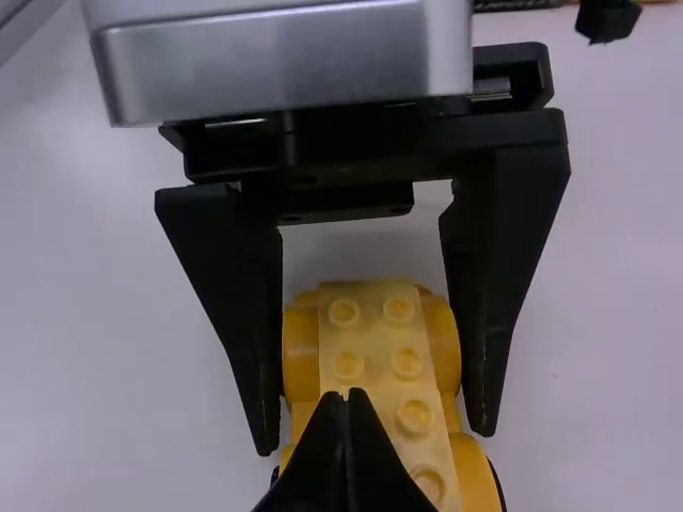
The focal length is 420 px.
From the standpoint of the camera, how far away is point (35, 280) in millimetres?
181

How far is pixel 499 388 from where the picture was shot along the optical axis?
11.8cm

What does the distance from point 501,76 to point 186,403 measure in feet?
0.471

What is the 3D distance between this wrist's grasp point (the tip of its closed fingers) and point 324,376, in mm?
15

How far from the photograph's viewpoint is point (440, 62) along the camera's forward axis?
2.39 inches

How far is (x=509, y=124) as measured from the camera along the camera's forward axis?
0.093m

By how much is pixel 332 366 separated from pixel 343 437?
0.122 feet

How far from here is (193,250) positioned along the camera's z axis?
10.2 cm

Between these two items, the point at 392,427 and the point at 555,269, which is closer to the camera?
the point at 392,427

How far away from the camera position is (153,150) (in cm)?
23.2

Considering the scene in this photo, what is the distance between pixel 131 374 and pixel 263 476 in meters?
0.063

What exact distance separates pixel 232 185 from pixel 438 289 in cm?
10.5

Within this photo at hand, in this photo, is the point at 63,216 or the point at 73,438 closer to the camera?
the point at 73,438

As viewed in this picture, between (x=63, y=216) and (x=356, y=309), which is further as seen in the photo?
(x=63, y=216)

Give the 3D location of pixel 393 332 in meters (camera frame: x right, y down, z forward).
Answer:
(0.014, 0.019, 0.114)

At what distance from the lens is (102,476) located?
0.135 metres

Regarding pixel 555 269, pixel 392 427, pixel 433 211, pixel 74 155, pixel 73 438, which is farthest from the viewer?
pixel 74 155

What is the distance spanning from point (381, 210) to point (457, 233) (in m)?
0.028

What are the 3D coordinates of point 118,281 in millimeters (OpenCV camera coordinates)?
(-97, 9, 180)

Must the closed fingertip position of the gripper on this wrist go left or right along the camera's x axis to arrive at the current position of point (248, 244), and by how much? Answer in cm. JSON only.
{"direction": "left", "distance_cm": 2.5}

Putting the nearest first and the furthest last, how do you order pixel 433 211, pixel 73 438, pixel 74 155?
pixel 73 438 < pixel 433 211 < pixel 74 155

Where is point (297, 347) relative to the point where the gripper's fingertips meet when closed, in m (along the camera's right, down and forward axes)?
(-0.013, -0.011, 0.022)

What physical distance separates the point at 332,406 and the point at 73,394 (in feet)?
0.396

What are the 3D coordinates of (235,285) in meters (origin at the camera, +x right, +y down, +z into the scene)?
(-0.027, 0.006, 0.107)

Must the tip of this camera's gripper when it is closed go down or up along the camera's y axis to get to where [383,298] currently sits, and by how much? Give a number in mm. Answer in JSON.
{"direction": "up", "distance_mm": 24}

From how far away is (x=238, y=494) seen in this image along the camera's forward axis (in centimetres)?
13.1

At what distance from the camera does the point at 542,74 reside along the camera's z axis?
10.0cm
